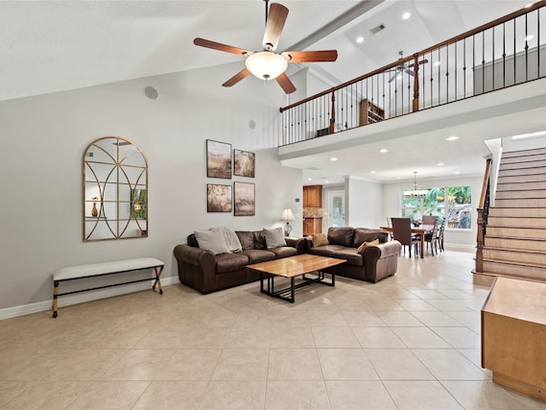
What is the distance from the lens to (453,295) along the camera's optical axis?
356 centimetres

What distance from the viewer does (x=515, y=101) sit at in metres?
2.96

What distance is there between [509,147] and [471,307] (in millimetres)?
5673

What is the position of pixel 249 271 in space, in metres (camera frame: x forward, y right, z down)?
(4.27, -0.39, 1.13)

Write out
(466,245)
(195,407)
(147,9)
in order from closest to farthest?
(195,407), (147,9), (466,245)

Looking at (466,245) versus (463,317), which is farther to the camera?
(466,245)

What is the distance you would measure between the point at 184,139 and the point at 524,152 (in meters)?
7.87

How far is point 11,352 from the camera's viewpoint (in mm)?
2305

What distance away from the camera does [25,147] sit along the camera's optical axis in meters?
3.16

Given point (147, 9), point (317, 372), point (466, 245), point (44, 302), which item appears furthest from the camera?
point (466, 245)

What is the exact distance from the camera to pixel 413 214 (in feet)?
31.3

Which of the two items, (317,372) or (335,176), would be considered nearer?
(317,372)

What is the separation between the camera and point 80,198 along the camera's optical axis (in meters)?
3.53

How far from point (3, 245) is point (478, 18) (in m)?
8.98

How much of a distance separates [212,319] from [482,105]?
14.4ft

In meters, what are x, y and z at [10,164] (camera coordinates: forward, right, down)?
(3.07, -3.13, -0.48)

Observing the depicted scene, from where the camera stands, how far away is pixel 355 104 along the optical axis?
834cm

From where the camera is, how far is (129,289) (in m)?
3.89

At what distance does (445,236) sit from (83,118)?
10.3 meters

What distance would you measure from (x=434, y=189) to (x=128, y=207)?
31.6ft

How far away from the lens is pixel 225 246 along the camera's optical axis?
445cm

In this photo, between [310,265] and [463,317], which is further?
[310,265]

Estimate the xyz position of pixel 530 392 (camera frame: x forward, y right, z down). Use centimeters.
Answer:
(162, 174, 126)
